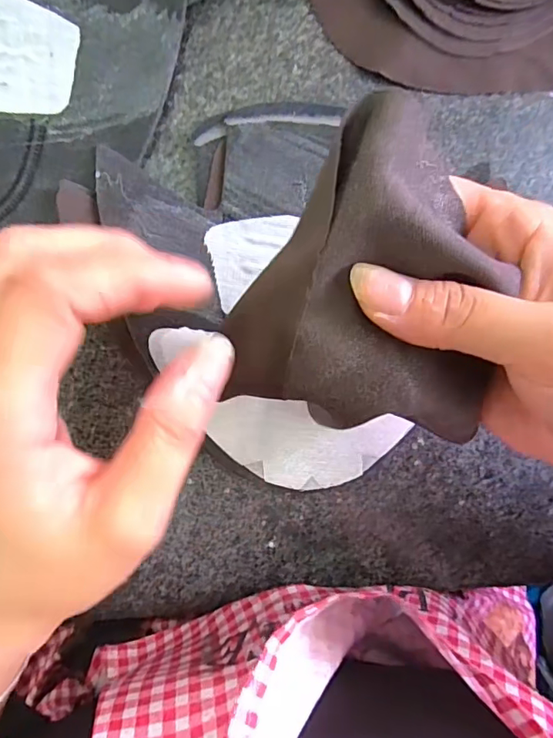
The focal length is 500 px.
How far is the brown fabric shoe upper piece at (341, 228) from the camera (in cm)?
16.8
